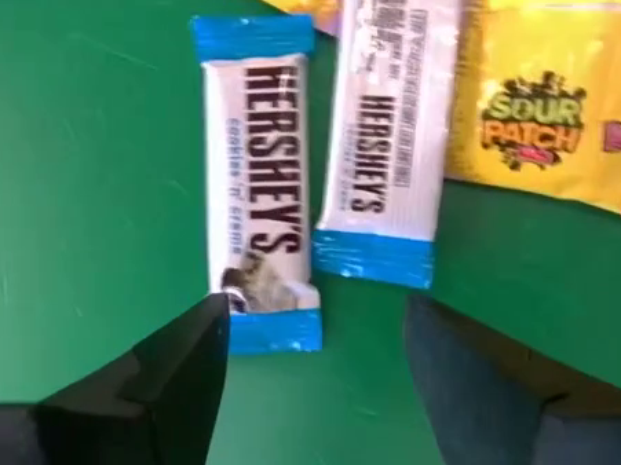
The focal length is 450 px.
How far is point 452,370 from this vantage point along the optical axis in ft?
0.273

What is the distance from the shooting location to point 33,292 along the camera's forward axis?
0.142 m

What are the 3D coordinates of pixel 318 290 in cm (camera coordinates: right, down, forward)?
(0.2, 1.7, 13.3)

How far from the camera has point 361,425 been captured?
0.133 m

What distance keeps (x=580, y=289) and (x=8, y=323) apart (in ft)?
0.581

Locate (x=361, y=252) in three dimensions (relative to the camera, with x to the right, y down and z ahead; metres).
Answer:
(0.014, 0.006, 0.128)

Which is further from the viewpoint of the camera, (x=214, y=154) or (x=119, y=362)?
(x=214, y=154)

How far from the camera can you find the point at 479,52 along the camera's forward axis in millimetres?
123

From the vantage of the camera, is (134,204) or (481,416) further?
(134,204)

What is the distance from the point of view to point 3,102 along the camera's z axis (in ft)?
0.464

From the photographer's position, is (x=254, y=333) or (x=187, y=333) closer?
(x=187, y=333)

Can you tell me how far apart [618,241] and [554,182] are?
2.4 cm

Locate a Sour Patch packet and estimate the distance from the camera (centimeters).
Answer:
[583, 110], 11.9 centimeters

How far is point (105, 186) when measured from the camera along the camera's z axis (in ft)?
0.455

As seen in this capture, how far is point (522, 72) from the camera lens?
12.1 cm

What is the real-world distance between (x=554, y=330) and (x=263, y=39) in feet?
0.377

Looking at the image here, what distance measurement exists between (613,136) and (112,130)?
5.60 inches

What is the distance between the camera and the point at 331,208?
0.128 metres
